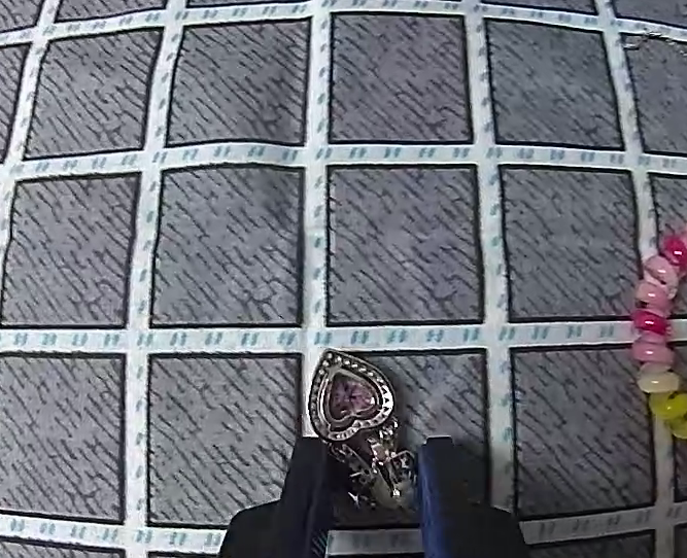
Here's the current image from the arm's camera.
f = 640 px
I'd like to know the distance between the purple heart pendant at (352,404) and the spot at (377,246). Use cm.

3.4

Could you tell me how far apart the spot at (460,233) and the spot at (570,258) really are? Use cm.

2.6

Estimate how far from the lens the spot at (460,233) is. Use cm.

13.9

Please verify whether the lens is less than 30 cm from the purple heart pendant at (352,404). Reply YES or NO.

YES.

